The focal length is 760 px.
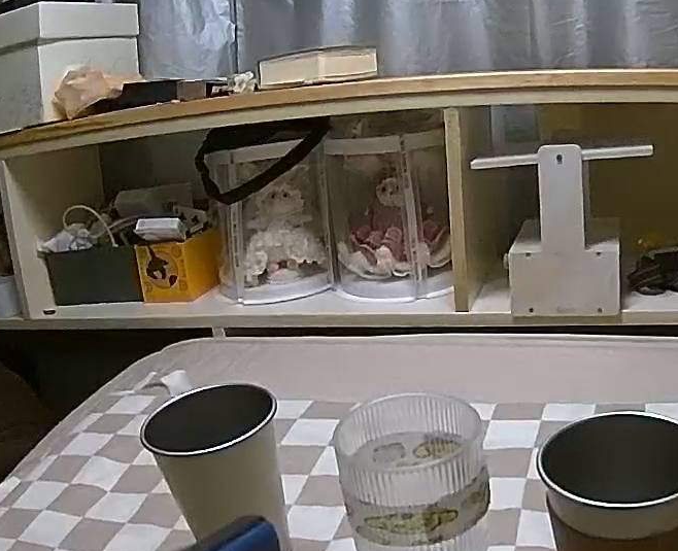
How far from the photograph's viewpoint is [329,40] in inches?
46.24

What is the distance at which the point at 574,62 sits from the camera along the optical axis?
1.08m

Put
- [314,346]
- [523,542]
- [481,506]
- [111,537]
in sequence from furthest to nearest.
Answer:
[314,346], [111,537], [523,542], [481,506]

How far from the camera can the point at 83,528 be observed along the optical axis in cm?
52.0

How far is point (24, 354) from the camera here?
1223mm

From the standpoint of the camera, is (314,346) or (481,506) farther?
(314,346)

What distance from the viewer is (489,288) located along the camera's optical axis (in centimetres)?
96.2

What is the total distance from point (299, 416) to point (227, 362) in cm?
29.6

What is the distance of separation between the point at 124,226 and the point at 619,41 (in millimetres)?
791

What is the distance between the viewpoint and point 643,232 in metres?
1.04

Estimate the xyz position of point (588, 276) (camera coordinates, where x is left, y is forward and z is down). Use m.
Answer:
(-0.282, 0.838, 0.000)

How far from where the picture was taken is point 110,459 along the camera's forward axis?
607 millimetres

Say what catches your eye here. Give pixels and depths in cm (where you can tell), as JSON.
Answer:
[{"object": "cream metal cup", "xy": [221, 475], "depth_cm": 41.0}, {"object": "ribbed stemmed glass", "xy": [421, 511]}]

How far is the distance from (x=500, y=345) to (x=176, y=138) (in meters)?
0.71

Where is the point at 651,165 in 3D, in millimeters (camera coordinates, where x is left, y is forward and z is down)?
(-438, 1019, -163)

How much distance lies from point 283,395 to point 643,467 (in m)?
0.47

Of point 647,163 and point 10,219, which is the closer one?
point 647,163

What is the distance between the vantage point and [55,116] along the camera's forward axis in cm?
105.6
